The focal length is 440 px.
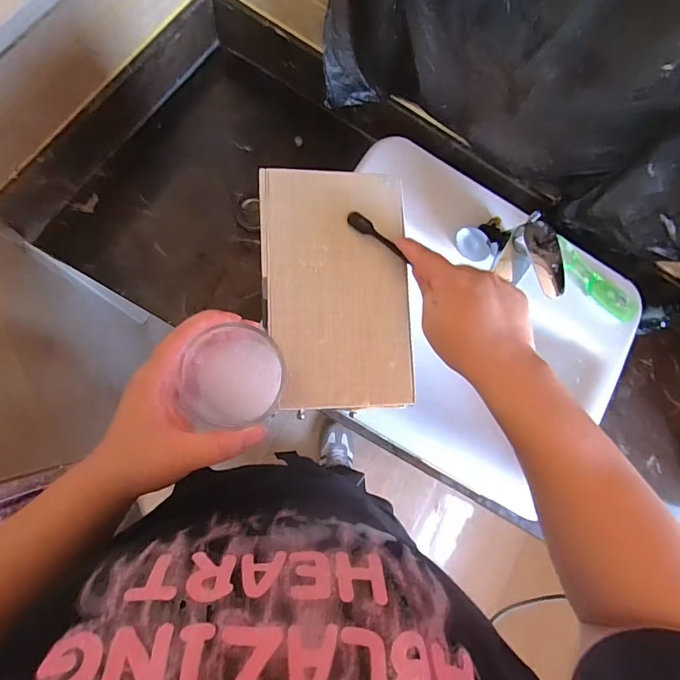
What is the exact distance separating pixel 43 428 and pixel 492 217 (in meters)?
0.682

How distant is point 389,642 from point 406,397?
22.4 cm

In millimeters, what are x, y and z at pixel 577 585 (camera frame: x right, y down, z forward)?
(178, 184, 328)

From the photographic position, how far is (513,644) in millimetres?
449

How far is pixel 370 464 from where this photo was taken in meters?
1.413

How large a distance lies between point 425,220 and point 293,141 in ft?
0.956

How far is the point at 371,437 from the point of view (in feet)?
2.461

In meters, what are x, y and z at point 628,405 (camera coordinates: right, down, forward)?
(0.554, 0.126, 0.841)

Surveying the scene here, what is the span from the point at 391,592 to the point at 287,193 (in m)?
0.331

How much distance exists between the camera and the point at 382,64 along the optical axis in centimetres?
65.2

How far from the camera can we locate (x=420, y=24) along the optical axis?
54.8cm

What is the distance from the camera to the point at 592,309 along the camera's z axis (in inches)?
28.27

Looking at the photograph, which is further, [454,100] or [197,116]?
[197,116]

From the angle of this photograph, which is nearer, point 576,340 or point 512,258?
point 512,258

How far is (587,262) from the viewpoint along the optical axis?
71.6 cm

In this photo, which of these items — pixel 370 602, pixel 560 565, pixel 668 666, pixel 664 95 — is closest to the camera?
pixel 370 602

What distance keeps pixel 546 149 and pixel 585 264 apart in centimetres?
20.4

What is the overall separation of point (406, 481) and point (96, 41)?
51.89 inches

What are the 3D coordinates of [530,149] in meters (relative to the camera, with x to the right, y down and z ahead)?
(0.273, -0.273, 0.630)

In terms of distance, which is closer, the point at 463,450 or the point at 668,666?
the point at 668,666

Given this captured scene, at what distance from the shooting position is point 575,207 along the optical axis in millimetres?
689

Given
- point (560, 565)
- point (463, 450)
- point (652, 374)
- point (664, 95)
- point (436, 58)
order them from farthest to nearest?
1. point (652, 374)
2. point (463, 450)
3. point (436, 58)
4. point (664, 95)
5. point (560, 565)

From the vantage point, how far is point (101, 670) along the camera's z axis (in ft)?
0.567
